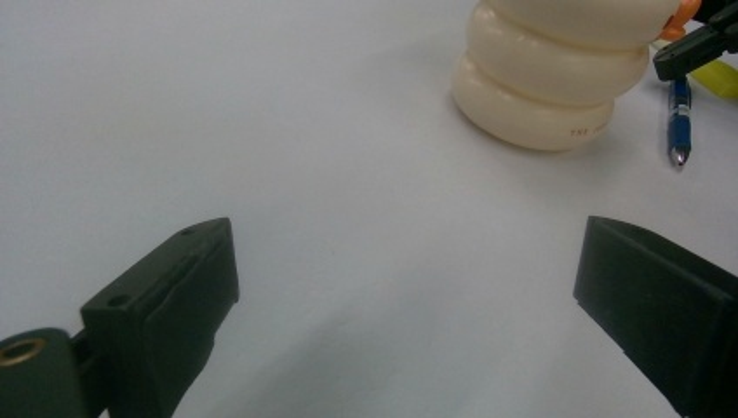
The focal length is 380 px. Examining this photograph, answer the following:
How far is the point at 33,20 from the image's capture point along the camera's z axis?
10.23 inches

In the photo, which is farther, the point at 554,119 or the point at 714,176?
the point at 714,176

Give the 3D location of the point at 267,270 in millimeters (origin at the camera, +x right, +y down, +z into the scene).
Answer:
(-42, 25, 155)

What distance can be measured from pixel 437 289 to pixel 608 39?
0.462 feet

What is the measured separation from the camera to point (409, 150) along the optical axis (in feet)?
0.717

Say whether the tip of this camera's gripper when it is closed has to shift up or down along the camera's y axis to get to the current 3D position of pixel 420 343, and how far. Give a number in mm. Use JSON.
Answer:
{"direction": "down", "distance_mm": 43}

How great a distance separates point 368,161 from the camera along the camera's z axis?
0.682 ft

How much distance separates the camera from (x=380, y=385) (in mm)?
131

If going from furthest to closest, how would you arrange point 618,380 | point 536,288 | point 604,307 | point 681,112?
point 681,112
point 536,288
point 618,380
point 604,307

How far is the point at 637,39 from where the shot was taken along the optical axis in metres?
0.176

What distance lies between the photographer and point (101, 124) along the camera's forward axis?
20.0 centimetres

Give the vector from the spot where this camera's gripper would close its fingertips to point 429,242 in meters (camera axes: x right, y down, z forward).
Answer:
(0.018, 0.008, 0.062)

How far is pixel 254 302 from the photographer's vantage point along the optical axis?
145 millimetres

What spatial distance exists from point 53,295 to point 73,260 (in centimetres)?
1.5

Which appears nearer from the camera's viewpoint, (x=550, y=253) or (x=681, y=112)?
(x=550, y=253)

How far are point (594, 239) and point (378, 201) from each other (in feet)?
0.372

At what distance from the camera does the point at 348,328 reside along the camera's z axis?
143 millimetres

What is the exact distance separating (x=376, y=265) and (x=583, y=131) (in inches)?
5.78

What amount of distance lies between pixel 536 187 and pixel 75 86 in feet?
0.891

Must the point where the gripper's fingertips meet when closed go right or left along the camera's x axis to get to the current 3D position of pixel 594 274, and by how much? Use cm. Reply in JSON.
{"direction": "right", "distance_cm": 4.3}

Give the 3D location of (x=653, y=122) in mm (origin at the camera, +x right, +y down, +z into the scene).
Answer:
(211, -64, 278)

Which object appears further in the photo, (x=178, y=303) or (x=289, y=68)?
(x=289, y=68)

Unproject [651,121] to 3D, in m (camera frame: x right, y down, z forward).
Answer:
(0.211, -0.066, 0.279)

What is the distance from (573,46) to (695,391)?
0.548 feet

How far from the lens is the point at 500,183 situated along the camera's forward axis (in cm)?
20.9

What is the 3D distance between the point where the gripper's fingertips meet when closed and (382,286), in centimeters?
5.0

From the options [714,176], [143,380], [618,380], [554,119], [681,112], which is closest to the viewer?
[143,380]
